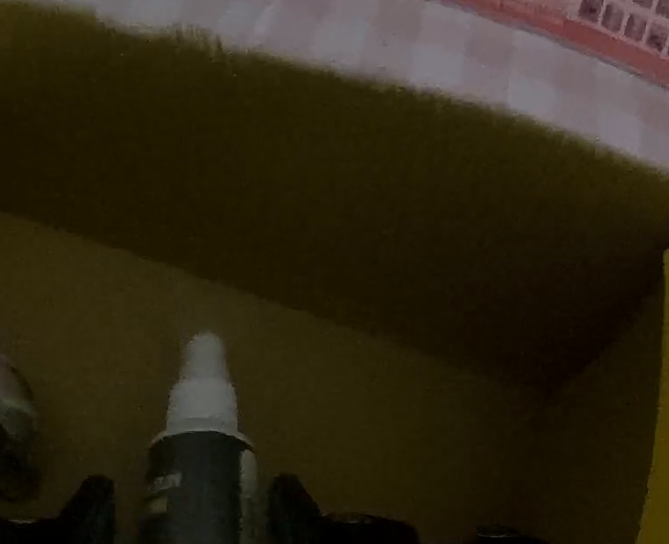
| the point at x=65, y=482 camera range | 19.8 centimeters |
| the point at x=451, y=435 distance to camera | 22.3 centimeters |
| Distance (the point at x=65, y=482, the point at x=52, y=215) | 10.7 centimeters |
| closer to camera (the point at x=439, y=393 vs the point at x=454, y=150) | the point at x=454, y=150 |
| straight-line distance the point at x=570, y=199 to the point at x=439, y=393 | 9.8 centimeters |
